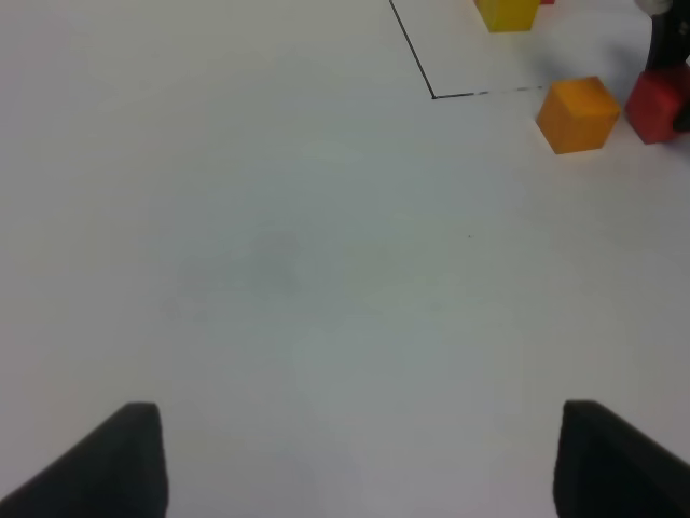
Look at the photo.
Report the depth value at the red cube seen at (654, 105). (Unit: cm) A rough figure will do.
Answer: 50 cm
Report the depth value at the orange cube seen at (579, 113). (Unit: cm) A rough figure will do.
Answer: 48 cm
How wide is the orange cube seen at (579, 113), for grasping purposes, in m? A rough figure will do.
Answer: 0.06 m
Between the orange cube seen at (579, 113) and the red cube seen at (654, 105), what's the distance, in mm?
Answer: 64 mm
